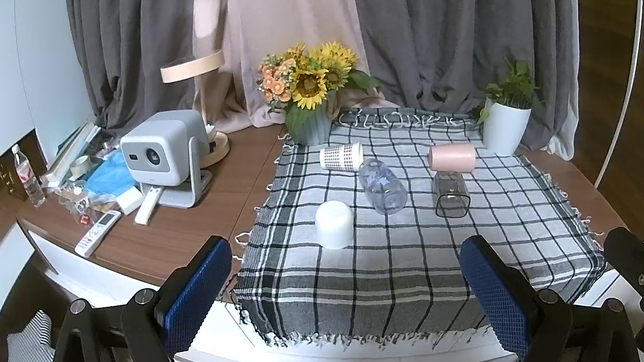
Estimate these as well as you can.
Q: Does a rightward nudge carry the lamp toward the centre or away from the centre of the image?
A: toward the centre
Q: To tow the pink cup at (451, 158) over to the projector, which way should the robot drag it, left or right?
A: left
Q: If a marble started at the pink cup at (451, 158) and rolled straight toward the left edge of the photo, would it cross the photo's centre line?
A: yes
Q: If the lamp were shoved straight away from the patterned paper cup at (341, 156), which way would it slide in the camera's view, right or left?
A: left
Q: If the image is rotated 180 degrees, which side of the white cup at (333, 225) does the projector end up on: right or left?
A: right
